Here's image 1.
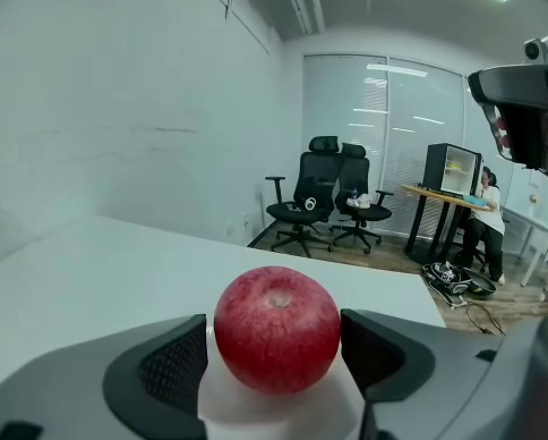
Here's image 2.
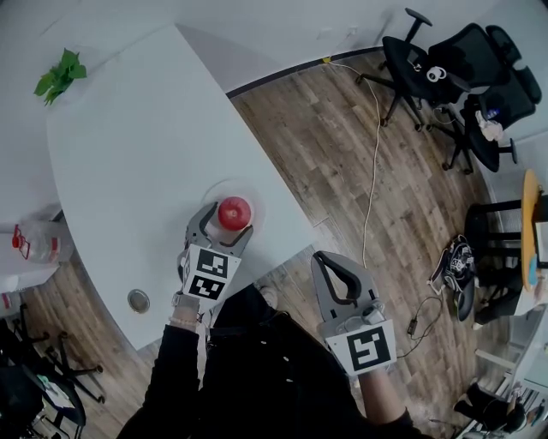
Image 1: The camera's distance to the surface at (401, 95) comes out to 5.0 feet.
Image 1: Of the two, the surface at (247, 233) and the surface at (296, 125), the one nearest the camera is the surface at (247, 233).
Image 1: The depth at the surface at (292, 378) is 0.2 feet.
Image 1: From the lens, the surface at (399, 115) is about 5.2 feet away.
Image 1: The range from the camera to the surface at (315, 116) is 6.3 feet.
